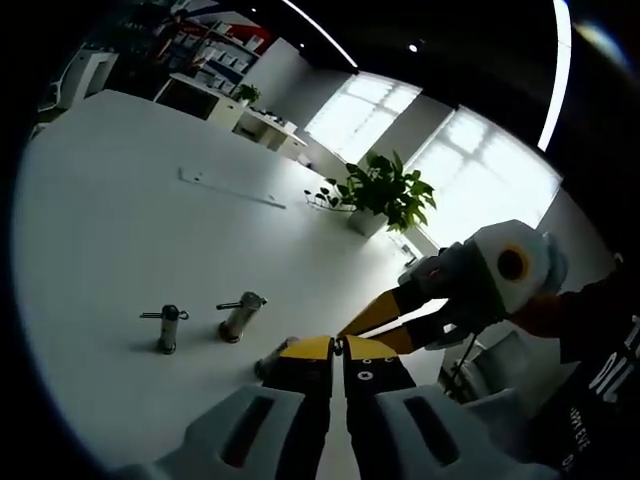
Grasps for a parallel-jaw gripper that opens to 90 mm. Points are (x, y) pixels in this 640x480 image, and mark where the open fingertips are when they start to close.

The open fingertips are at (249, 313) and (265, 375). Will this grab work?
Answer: No

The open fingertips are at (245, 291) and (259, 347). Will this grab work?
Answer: Yes

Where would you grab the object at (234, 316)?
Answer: [[240, 292], [240, 345]]

